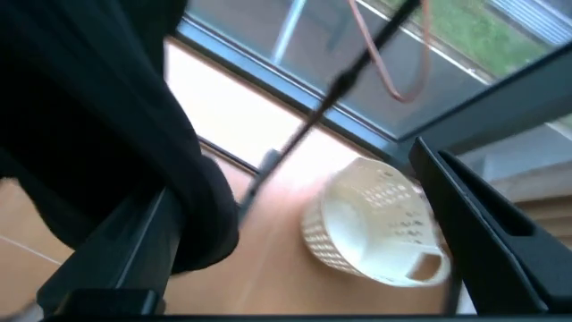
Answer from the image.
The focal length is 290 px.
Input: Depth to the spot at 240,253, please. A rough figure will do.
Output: Close to 96 cm.
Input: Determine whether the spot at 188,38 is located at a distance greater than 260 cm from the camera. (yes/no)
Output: no
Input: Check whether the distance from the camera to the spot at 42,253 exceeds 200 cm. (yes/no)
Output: no
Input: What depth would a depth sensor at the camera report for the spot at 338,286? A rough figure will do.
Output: Roughly 99 cm.
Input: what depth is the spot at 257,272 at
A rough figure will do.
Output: 95 cm from the camera.
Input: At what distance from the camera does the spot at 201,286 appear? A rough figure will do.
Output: Somewhere near 92 cm.
